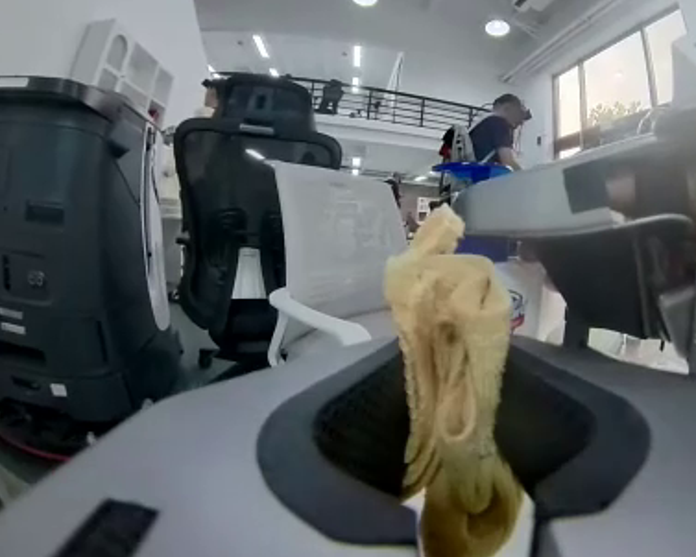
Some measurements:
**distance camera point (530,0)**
2.45 m

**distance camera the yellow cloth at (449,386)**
0.09 m

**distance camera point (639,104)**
2.09 m

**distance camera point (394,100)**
5.05 m

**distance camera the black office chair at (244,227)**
0.90 m

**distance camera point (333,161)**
0.88 m

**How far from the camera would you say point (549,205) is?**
0.09 m

